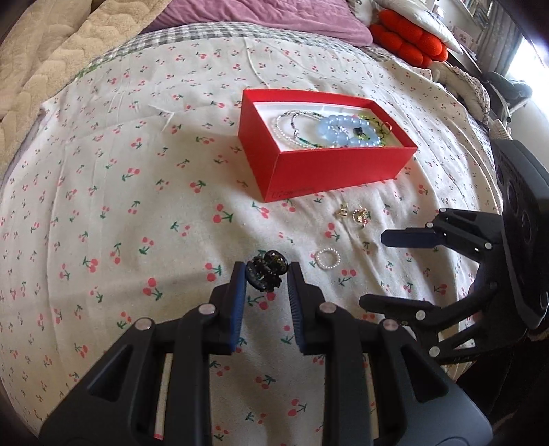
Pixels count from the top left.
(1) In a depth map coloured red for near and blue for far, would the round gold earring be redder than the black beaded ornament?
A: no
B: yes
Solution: A
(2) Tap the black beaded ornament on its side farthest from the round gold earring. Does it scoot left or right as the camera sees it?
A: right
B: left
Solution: A
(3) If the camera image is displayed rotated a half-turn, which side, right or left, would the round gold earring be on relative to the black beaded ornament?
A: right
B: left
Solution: B
